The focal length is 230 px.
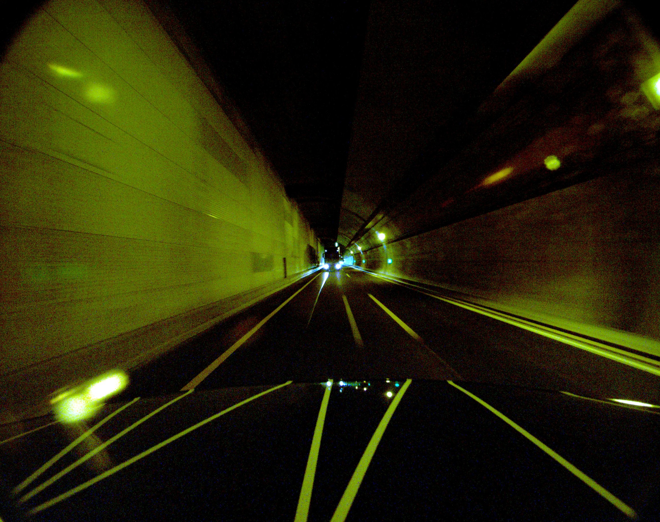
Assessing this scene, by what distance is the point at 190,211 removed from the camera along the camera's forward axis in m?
6.33

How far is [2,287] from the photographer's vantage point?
269 centimetres

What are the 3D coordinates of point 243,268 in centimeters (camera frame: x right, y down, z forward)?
(-373, 22, 980)

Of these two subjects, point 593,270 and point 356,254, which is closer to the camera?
point 593,270

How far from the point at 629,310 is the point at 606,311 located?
35cm

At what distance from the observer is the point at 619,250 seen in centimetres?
450

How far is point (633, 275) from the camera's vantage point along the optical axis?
4286 millimetres

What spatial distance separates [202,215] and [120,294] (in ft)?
11.3

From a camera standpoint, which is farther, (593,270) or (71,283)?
(593,270)

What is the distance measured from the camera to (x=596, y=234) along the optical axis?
4862 millimetres

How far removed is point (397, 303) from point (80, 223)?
8568mm

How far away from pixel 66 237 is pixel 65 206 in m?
0.45

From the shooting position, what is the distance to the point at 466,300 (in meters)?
8.71

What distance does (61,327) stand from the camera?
3.24 metres

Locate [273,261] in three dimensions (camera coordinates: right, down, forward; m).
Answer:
(-3.70, -0.16, 14.89)

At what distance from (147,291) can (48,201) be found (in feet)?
6.97

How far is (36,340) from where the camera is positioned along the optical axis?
2.96m

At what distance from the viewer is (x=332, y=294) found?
11.7 meters

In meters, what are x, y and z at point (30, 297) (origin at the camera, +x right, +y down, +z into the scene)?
(-3.79, 0.43, 2.93)

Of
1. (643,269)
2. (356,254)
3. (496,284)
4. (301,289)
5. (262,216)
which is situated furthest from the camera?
(356,254)

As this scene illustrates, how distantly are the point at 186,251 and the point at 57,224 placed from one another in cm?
281

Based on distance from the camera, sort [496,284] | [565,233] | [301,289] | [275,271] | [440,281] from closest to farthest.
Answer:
[565,233]
[496,284]
[440,281]
[301,289]
[275,271]

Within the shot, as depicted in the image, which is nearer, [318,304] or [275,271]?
[318,304]
